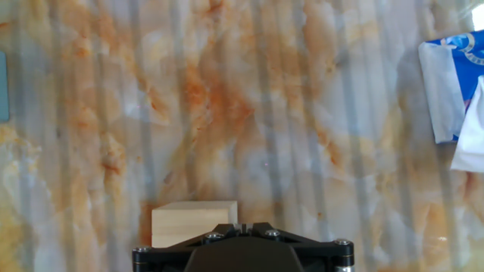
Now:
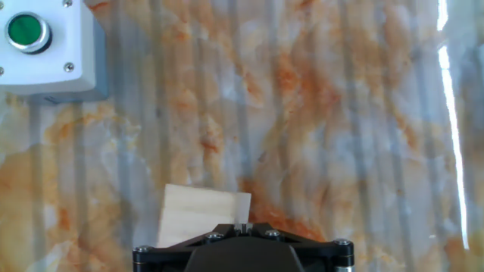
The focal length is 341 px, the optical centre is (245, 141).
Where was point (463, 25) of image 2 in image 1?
[403, 20]
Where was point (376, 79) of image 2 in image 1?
[295, 89]
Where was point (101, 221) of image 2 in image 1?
[5, 245]
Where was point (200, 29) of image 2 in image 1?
[100, 44]
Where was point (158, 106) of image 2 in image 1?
[58, 127]
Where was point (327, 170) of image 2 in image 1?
[238, 192]
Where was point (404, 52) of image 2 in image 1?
[328, 57]
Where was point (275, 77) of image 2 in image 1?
[181, 91]
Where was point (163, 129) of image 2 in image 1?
[63, 151]
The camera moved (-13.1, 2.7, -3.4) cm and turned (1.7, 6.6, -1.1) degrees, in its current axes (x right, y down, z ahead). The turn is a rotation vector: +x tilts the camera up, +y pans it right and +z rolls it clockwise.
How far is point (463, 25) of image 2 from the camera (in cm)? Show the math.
Match in image 1: (403, 20)
Lens distortion: small
Corrected for the turn = (403, 20) rotated by (-1.7, -6.6, 1.1) degrees = (358, 39)
Parallax in x = 358 − 463 = -105 px
Pixels from centre = 358 − 245 = 113 px
Depth = (focal length × move right − pixels from centre × move ahead) / parallax = (341 × (-13.1) − 113 × (-3.4)) / (-105) = (-4467.1 − (-384.2)) / (-105) = -4082.9 / (-105) = 38.9 cm
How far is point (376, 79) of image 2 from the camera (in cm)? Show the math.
Match in image 1: (295, 89)
Lens distortion: small
Corrected for the turn = (295, 89) rotated by (-1.7, -6.6, 1.1) degrees = (256, 100)
Parallax in x = 256 − 376 = -120 px
Pixels from centre = 256 − 245 = 11 px
Depth = (focal length × move right − pixels from centre × move ahead) / parallax = (341 × (-13.1) − 11 × (-3.4)) / (-120) = (-4467.1 − (-37.4)) / (-120) = -4429.7 / (-120) = 36.9 cm
